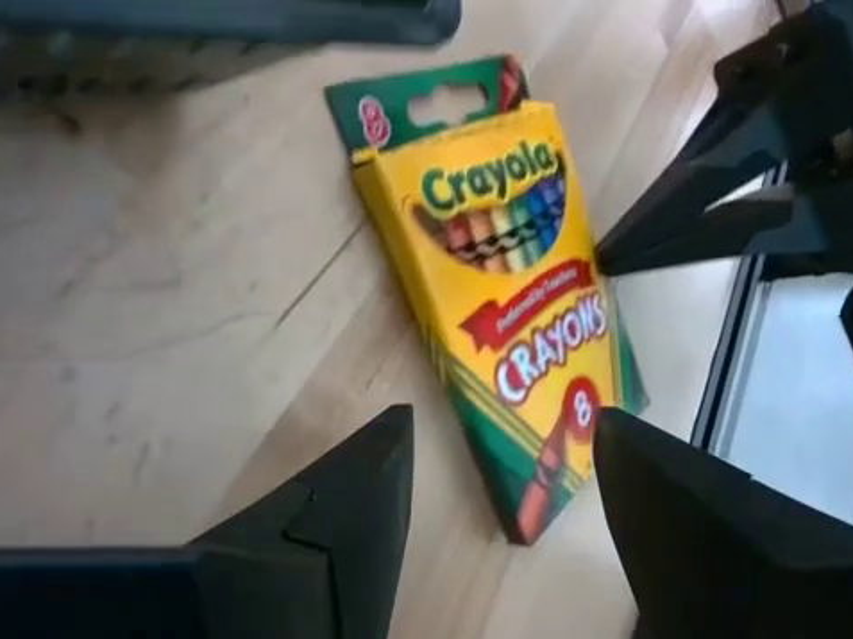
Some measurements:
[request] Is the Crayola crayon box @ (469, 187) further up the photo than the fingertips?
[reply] Yes.
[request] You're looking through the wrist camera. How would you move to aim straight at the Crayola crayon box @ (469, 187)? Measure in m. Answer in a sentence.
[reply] It needs 0.006m to the left and 0.040m up.
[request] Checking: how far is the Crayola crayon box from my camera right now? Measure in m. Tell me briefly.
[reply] Looks like 0.137m.
